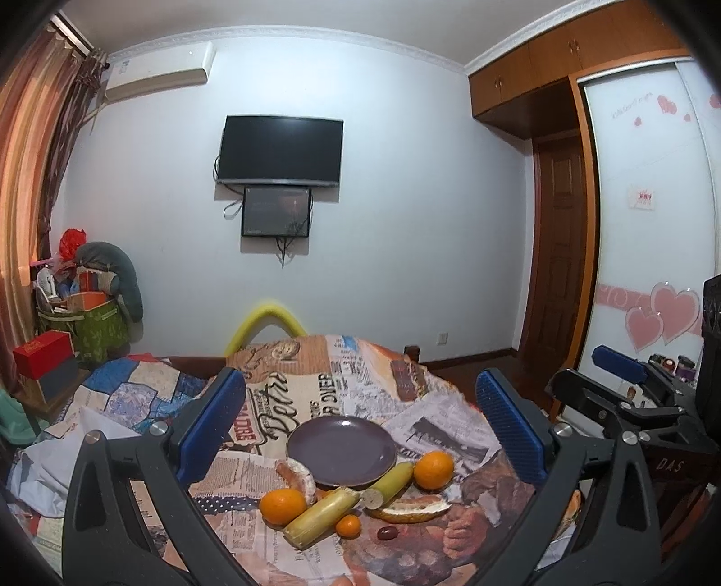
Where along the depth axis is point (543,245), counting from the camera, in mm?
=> 1977 millimeters.
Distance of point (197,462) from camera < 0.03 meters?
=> No.
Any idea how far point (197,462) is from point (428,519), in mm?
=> 371 millimeters.
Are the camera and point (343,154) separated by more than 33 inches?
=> Yes.
